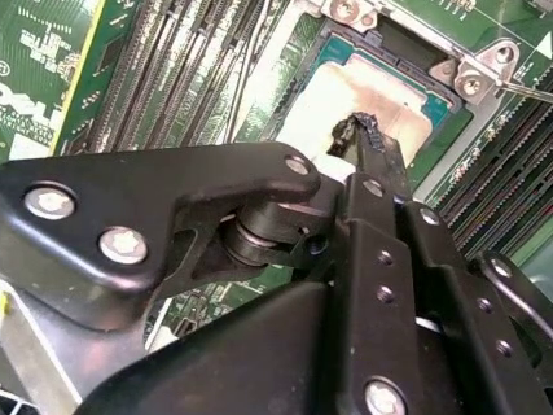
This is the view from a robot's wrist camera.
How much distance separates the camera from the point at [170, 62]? I'd estimate 16.6 cm.
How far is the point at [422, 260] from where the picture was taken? Close to 10.9 cm.
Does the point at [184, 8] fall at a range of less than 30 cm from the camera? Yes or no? yes
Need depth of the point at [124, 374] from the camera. Depth: 6.3 cm.
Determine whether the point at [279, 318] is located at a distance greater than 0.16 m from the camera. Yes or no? no
